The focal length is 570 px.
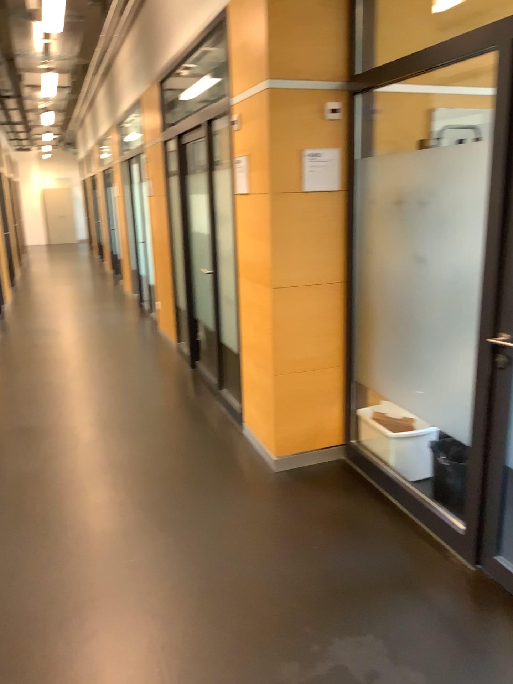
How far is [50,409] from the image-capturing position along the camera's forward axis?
435 cm

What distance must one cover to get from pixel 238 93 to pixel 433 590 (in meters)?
2.62

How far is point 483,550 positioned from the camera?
92.9 inches

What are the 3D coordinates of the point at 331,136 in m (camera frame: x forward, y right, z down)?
(2.92, 0.39, -1.02)

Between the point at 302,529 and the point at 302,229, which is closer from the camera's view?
the point at 302,529

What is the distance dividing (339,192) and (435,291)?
0.82 meters

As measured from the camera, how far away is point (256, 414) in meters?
3.33

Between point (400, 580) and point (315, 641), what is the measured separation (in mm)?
507

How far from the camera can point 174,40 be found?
4.14m

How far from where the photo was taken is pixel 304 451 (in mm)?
3393

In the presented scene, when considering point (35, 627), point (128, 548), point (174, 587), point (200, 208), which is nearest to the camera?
point (35, 627)

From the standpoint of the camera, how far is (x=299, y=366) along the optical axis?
3270mm

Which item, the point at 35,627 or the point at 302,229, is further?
the point at 302,229

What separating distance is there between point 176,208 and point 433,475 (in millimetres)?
3203

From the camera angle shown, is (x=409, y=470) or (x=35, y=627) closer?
(x=35, y=627)

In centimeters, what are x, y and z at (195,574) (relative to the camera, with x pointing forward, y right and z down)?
(244, -26, 103)

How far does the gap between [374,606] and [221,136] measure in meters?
2.88

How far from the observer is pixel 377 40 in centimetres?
315

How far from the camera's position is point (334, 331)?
3.18 meters

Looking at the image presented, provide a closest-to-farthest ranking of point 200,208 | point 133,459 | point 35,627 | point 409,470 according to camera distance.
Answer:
point 35,627 → point 409,470 → point 133,459 → point 200,208

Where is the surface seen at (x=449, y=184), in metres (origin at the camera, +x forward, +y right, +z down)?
(2.36, 0.80, -0.62)

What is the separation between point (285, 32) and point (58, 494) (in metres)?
2.71

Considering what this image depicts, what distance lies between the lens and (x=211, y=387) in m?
4.24
